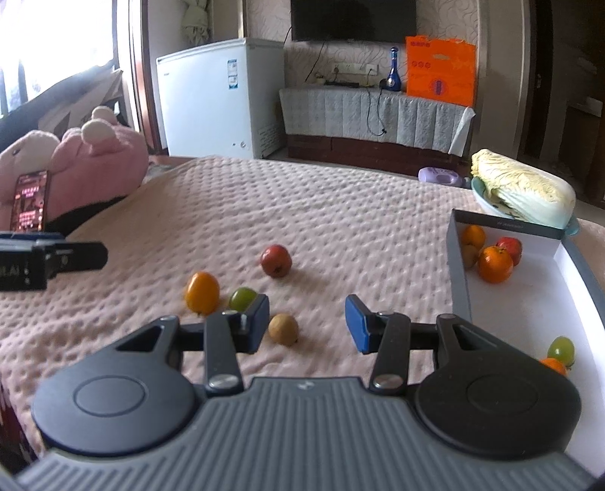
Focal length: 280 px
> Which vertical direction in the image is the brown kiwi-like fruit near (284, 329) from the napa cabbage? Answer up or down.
Down.
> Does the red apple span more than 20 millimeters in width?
Yes.
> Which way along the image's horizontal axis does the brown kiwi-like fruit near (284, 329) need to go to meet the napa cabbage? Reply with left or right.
Right.
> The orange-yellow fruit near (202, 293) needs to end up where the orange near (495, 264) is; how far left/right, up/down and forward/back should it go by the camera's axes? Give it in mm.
279 millimeters right, 20 millimeters up, 10 millimeters forward.
